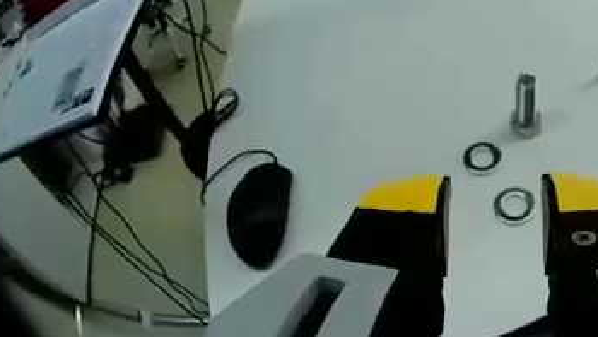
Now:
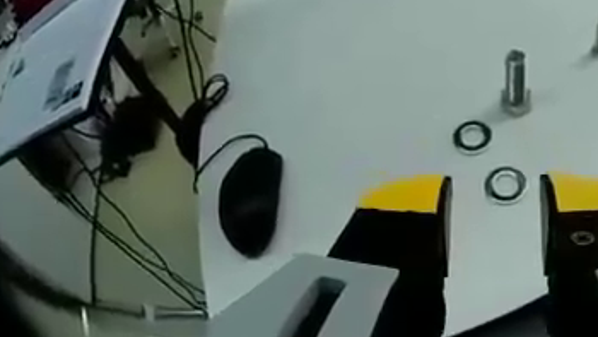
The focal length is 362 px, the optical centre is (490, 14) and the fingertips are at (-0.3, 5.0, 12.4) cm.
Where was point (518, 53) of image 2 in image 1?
[529, 77]
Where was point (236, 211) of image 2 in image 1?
[243, 220]
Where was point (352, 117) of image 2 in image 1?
[363, 134]
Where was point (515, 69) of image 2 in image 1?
[525, 92]
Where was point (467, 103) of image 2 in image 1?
[477, 123]
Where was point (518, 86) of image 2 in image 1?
[528, 108]
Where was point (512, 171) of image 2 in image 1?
[521, 192]
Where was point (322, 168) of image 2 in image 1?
[331, 183]
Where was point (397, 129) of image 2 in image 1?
[407, 147]
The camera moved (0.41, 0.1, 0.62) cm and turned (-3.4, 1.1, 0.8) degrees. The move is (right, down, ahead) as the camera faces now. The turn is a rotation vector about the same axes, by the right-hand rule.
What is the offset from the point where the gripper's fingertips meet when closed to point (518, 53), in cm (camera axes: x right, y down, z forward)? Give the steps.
Same point in image 1: (529, 77)
Lens distortion: small
With the camera's turn undone = (529, 77) rotated by (3.4, -1.1, -0.8) degrees = (522, 54)
Shift in x = 522 − 518 = 4 px, too small to triangulate
Depth by eye ≈ 31.4 cm
Right of the camera = (x − centre x) × depth / focal length = (518 − 490) × 31.4 / 362 = 2.4 cm
Down from the camera = (y − centre y) × depth / focal length = (53 − 14) × 31.4 / 362 = 3.4 cm
Offset = (right, down, depth) − fingertips = (2.4, 3.4, 31.4) − (-0.3, 5.0, 12.4) = (2.7, -1.6, 19.0) cm
Between the fingers? no
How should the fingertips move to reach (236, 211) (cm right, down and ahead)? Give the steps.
Same point in image 1: (243, 220)
Lens distortion: too large to triangulate
Depth by eye ≈ 22.2 cm
Right of the camera ≈ -22.2 cm
Down from the camera ≈ 17.1 cm
Offset = (right, down, depth) − fingertips = (-22.2, 17.1, 22.2) − (-0.3, 5.0, 12.4) = (-21.9, 12.1, 9.8) cm
Between the fingers? no
